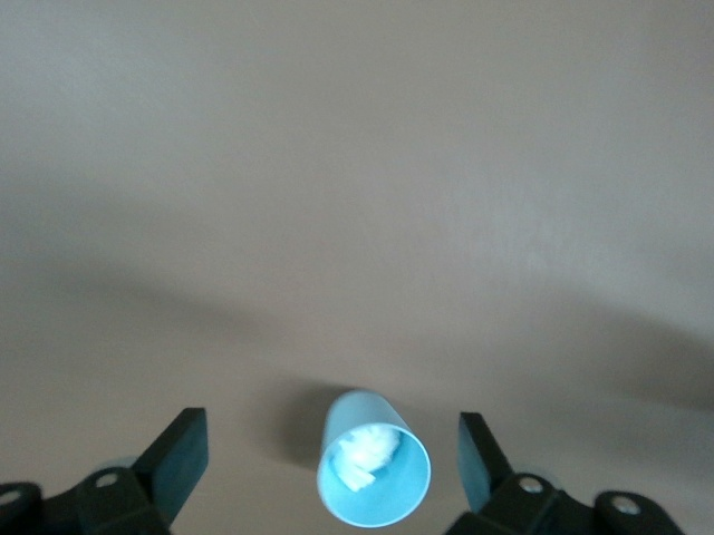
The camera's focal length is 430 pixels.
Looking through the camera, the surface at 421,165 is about 34.6 centimetres away.
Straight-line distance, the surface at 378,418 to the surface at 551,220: 21.8 centimetres.
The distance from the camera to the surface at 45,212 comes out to 31.8 centimetres.
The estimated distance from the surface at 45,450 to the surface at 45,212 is 18.9 centimetres.
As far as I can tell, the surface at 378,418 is 31.3 centimetres from the camera.
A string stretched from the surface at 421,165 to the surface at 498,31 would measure 12.1 centimetres.
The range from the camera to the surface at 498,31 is 33.9 centimetres.
